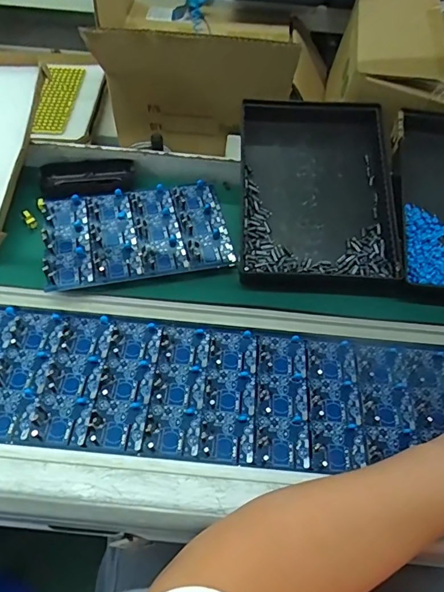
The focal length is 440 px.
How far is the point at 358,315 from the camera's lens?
0.46 m

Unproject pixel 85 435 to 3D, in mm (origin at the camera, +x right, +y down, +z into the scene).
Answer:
(-119, 121, 384)

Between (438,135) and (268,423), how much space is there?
0.45 meters

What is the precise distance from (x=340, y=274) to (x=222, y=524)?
0.930ft

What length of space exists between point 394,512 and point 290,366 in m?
0.16

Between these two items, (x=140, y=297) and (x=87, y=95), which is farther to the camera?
(x=87, y=95)

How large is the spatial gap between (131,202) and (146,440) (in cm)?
27.5

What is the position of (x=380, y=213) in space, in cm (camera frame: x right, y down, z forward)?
(18.3, -9.6, 50.8)

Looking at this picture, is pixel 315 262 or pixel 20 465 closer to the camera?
pixel 20 465

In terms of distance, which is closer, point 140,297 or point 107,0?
point 140,297

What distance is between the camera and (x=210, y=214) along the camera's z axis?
0.52 meters

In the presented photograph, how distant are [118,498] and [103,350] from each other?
0.463 ft

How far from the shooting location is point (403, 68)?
0.66 metres

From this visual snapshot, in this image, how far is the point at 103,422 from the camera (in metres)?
0.39

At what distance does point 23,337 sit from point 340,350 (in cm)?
31.9

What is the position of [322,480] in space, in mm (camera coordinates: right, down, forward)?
(75, 138, 329)

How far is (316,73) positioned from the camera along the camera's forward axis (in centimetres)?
82.9

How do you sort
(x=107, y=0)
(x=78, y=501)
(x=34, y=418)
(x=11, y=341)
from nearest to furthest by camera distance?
(x=78, y=501)
(x=34, y=418)
(x=11, y=341)
(x=107, y=0)

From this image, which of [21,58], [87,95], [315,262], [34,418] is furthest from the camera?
[87,95]

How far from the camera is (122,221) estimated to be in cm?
49.9

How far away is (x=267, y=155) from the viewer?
53.4 cm

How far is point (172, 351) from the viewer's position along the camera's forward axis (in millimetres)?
436

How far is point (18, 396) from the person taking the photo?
1.317ft
